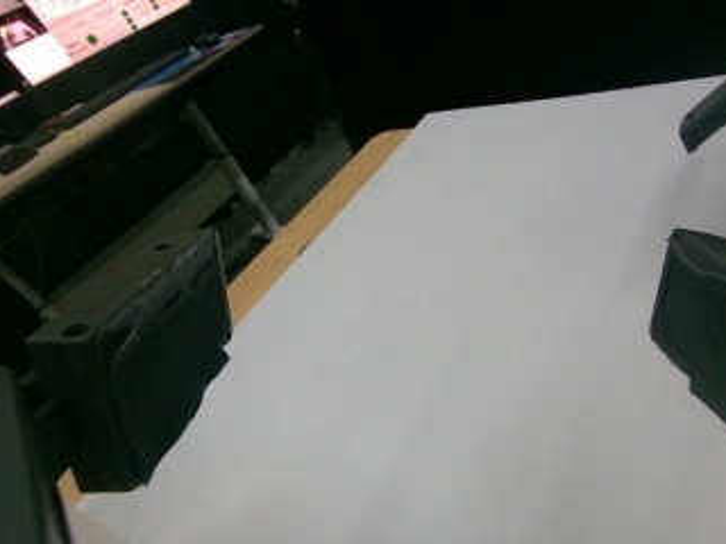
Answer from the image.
Comparing the spot at (239, 286) and the spot at (293, 143), the smaller distance from the camera belongs to the spot at (239, 286).
From where the picture was taken, the spot at (5, 57) is about 4.5 feet away.
Relative to the camera, the spot at (280, 291) sits at a depth of 1.6 feet.
From where the picture was taken, the spot at (341, 438) is about 1.0 feet away.
From the lens, the spot at (180, 37) is about 5.7 feet away.
